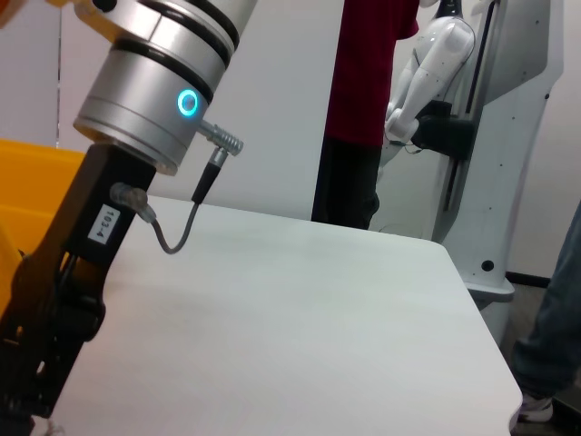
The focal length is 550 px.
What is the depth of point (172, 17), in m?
0.273
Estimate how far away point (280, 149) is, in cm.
83.3
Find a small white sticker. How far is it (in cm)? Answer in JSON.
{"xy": [107, 224], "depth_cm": 26.9}
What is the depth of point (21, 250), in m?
0.510
